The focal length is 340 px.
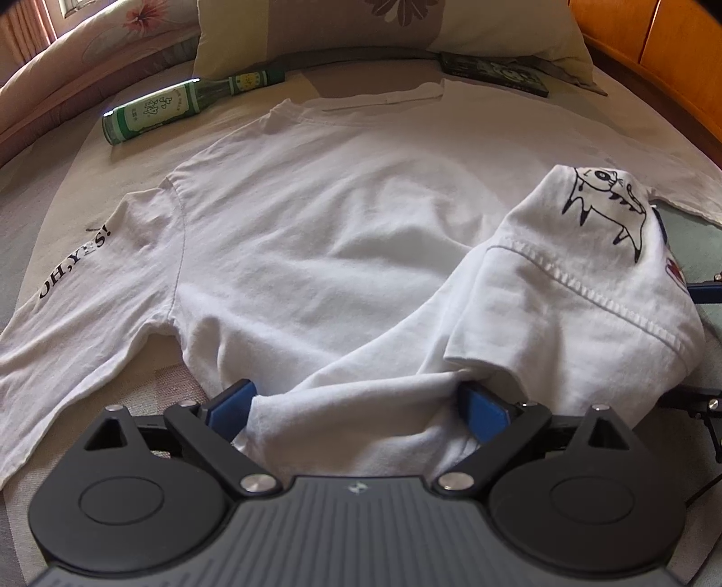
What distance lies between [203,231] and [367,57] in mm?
360

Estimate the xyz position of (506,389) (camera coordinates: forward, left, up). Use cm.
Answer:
(11.6, -5.6, -3.2)

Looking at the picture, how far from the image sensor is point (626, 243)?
0.12 m

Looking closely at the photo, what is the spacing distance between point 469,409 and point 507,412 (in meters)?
0.02

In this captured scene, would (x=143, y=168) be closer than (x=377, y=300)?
No

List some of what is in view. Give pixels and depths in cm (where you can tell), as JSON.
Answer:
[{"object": "pillow", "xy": [384, 32], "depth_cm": 34.8}, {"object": "bed", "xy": [54, 190]}]

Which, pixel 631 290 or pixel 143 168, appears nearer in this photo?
pixel 631 290

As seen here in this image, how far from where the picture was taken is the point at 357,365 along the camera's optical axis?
141 mm

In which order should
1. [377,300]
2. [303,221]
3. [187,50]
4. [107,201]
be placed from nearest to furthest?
[377,300]
[303,221]
[107,201]
[187,50]

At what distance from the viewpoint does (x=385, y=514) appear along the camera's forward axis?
51 mm

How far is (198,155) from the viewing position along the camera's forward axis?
276 mm

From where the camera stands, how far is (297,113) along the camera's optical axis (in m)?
0.30

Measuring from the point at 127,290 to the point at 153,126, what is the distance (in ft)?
0.86

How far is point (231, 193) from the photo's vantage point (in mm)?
242

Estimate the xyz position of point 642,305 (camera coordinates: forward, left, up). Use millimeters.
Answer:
(107, -122, 0)

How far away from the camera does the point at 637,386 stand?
0.10 metres

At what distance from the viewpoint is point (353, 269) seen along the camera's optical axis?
0.649ft

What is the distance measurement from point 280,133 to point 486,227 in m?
0.21
